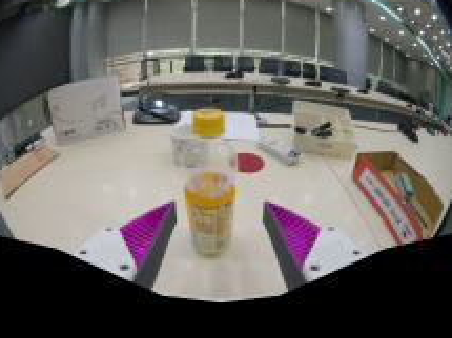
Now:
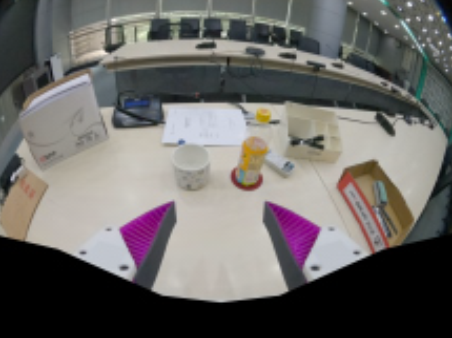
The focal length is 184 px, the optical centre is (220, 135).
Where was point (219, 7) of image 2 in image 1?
[251, 45]
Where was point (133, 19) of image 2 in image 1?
[169, 55]
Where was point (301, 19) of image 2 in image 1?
[329, 54]
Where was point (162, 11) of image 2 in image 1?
[197, 48]
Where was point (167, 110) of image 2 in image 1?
[183, 113]
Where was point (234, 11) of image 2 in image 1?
[265, 49]
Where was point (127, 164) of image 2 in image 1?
[135, 146]
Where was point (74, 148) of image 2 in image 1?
[93, 131]
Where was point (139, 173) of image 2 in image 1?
[144, 152]
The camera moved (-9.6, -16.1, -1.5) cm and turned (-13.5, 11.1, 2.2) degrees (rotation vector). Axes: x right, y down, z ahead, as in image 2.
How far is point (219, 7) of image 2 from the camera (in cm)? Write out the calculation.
Match in image 1: (251, 45)
Lens distortion: too large to triangulate
Depth ≈ 424.3 cm
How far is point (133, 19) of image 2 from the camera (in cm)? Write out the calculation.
Match in image 1: (169, 55)
Lens distortion: too large to triangulate
Depth ≈ 368.5 cm
